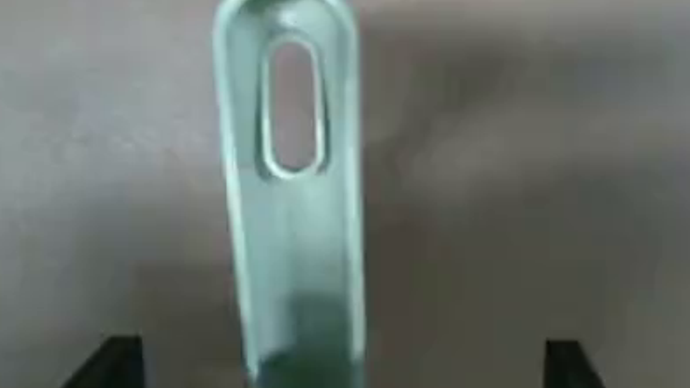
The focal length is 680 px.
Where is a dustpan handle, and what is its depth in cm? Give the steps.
Position in the image: (294, 220)
Opposite edges: (229, 213), (361, 207)
Span in pixels = sqrt((361 - 229)^2 + (213 - 207)^2) = 132 px
Physical span ≈ 3.2 cm
Depth = focal length * physical span / span in pixels = 680 * 3.2 / 132 = 16.5 cm
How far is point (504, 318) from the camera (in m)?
0.242
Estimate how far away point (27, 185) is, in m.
0.230
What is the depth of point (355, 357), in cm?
17.5
